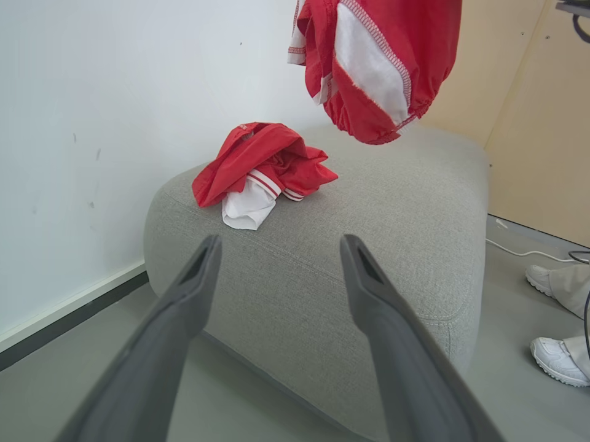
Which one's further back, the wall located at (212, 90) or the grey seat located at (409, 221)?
The wall sits farther back.
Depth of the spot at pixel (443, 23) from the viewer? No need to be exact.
That's 24 centimetres.
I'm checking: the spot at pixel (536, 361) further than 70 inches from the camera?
No.
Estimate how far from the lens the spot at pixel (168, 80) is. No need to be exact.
Approximately 58 centimetres.
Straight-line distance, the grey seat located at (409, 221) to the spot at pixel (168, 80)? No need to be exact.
It comes to 53 centimetres.
